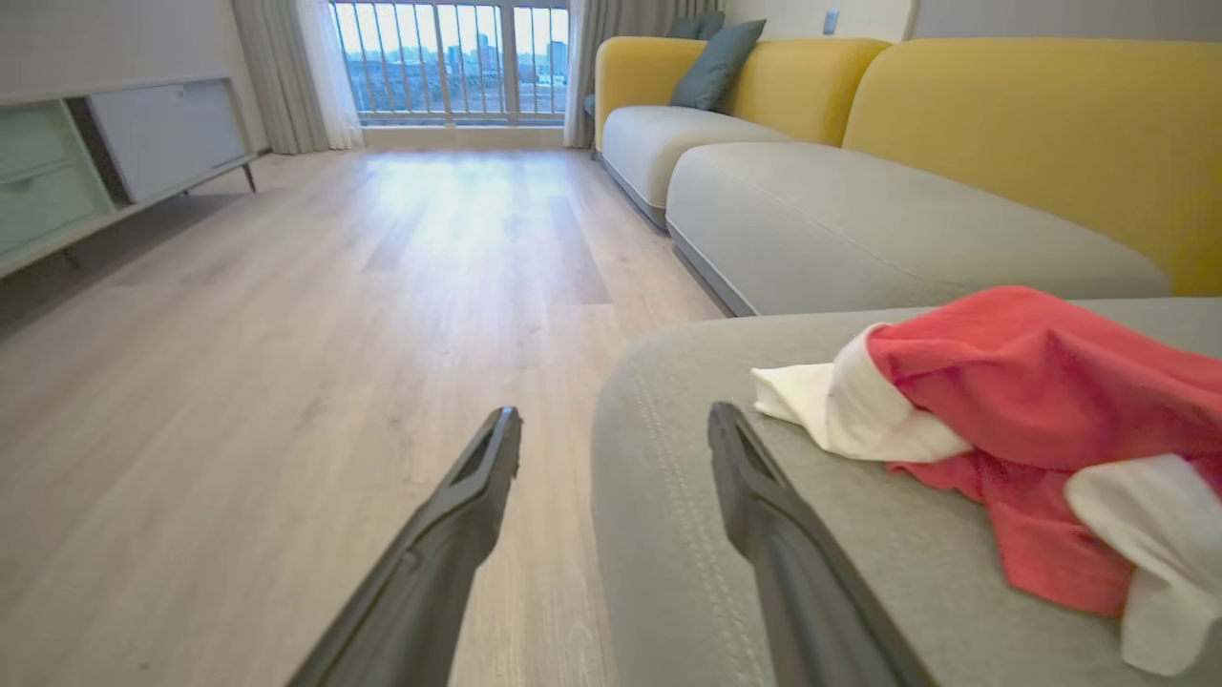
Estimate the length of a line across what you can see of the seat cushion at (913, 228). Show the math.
Real size ≈ 98.0 cm
Endpoints: (672, 228), (1085, 228)
Size in pixels = 1085 - 672 = 413 px
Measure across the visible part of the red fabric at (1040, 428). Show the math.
Real size ≈ 12.4 cm
Endpoints: (997, 542), (1086, 310)
Size in pixels = sqrt((1086 - 997)^2 + (542 - 310)^2) = 248 px
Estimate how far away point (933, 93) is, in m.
1.267
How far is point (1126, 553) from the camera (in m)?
0.183
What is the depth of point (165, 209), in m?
2.047
